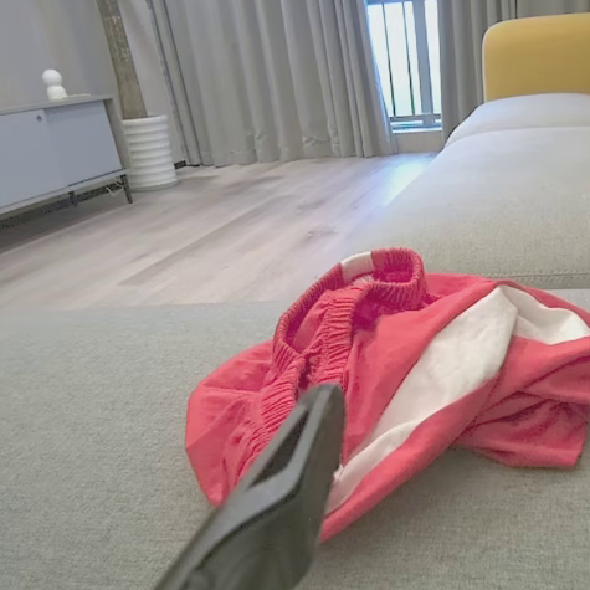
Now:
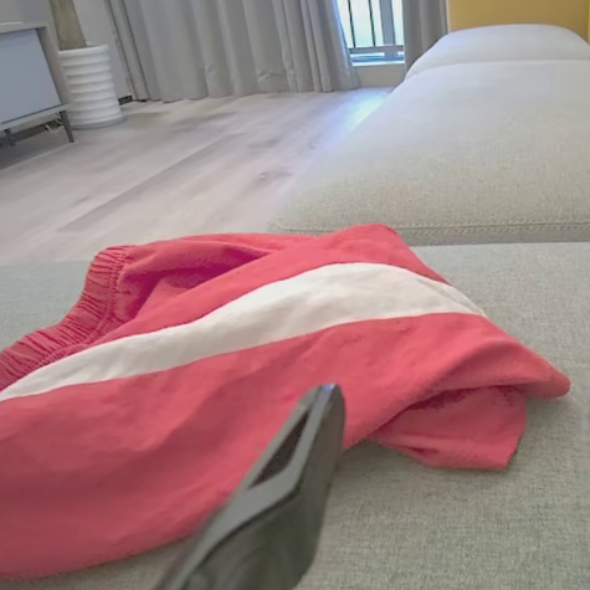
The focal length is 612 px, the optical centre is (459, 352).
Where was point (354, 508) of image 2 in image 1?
[445, 497]
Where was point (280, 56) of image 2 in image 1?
[325, 124]
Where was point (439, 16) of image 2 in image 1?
[474, 87]
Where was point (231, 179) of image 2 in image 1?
[279, 237]
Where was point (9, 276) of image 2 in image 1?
[114, 315]
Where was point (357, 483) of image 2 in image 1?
[445, 478]
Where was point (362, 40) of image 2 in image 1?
[401, 109]
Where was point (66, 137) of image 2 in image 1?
[125, 198]
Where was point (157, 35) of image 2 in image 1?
[211, 106]
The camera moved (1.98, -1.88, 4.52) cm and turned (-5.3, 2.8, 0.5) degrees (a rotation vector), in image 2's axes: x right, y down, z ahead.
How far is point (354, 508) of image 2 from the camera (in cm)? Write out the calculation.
Same point in image 1: (445, 497)
Lens distortion: small
Without the rotation = (445, 497) rotated by (5.3, -2.8, -0.5) degrees = (417, 439)
Parallax in y = 439 - 508 = -69 px
Pixels from centre = 439 - 352 = 87 px
Depth = (focal length × move down - pixels from centre × move ahead) / parallax = (612 × (-1.88) - 87 × 4.52) / (-69) = (-1150.56 - 393.24) / (-69) = -1543.8 / (-69) = 22.4 cm
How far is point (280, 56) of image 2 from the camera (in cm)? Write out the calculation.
Same point in image 1: (325, 124)
Lens distortion: small
Without the rotation = (325, 124) rotated by (5.3, -2.8, -0.5) degrees = (285, 55)
Parallax in x = 285 - 280 = 5 px, too small to triangulate
Depth by eye ≈ 357.9 cm
